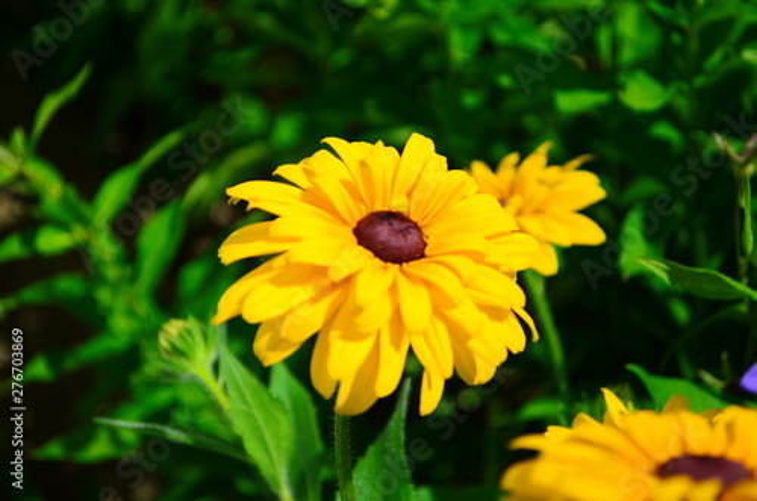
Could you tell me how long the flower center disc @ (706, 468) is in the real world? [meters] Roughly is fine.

Approx. 0.02 m.

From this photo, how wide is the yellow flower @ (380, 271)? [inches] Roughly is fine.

Approx. 3 in.

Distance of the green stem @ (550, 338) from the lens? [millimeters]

Approx. 521 mm.

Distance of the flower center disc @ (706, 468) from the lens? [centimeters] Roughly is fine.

Approx. 35 cm.

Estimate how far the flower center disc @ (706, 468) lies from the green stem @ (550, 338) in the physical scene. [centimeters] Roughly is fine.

Approx. 18 cm.

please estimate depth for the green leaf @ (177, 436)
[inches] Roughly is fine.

Approx. 19 in.

